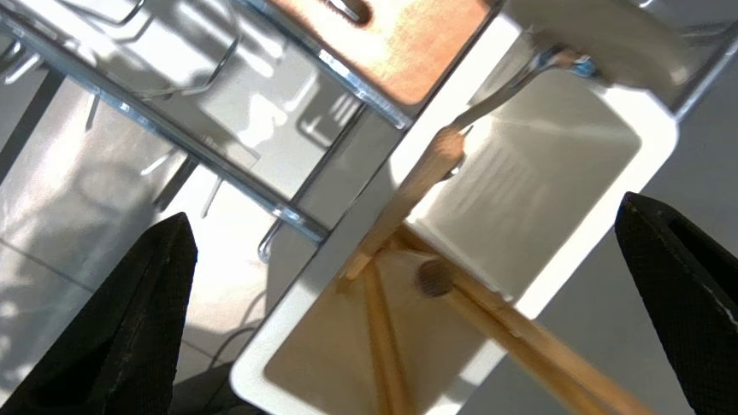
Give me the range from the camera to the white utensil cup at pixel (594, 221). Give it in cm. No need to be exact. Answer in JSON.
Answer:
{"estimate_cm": 20}
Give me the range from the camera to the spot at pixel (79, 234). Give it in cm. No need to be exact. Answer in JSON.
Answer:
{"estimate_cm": 73}
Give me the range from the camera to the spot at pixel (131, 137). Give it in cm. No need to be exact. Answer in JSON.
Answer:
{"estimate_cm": 72}
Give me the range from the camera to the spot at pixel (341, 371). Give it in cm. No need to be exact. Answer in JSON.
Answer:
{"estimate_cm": 21}
